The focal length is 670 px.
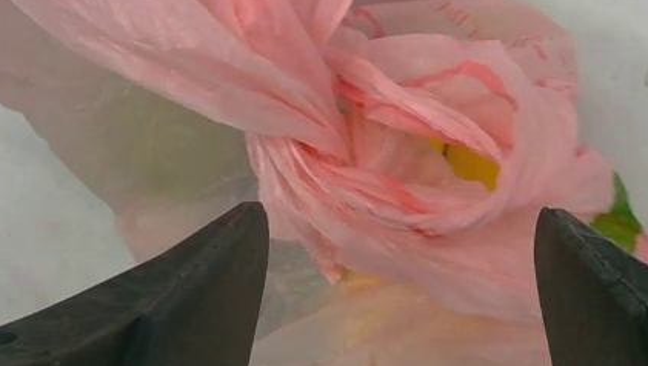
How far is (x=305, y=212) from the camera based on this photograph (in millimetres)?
191

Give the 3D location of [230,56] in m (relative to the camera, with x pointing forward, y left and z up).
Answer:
(0.171, 0.023, 0.032)

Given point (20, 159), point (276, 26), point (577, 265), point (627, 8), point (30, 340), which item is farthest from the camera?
point (20, 159)

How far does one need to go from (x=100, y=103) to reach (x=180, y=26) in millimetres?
110

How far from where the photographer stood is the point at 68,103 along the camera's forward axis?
0.267 meters

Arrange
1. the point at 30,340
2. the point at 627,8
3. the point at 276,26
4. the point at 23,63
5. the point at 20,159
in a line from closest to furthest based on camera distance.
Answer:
the point at 30,340, the point at 276,26, the point at 23,63, the point at 627,8, the point at 20,159

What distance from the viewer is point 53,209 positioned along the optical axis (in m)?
0.387

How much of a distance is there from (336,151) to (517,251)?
6.0 centimetres

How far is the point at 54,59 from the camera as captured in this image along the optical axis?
249mm

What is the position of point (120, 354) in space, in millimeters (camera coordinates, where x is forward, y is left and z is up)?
(80, 22, -19)

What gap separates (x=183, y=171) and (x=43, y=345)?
0.229 m

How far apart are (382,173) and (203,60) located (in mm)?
58

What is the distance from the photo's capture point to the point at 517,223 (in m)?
0.191

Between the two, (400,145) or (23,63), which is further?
(23,63)

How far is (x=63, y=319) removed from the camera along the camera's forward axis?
8.8 centimetres

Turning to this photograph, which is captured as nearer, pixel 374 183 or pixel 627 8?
pixel 374 183

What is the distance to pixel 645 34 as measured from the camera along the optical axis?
318 millimetres

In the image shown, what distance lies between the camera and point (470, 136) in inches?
7.20

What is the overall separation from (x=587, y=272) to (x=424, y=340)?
13.8 centimetres

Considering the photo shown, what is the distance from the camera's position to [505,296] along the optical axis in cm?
19.1

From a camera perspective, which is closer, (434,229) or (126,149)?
(434,229)

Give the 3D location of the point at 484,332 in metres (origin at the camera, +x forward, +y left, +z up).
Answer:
(0.225, -0.055, -0.051)
